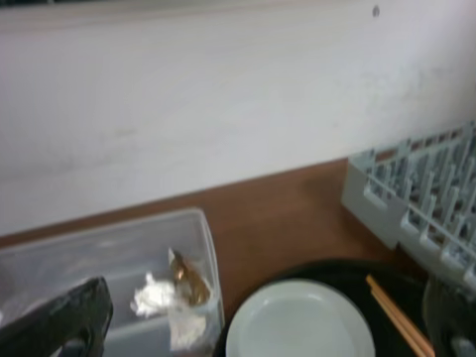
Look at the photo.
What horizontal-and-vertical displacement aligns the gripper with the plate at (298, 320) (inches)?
1.6 inches right and 12.0 inches down
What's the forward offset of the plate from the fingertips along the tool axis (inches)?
9.8 inches
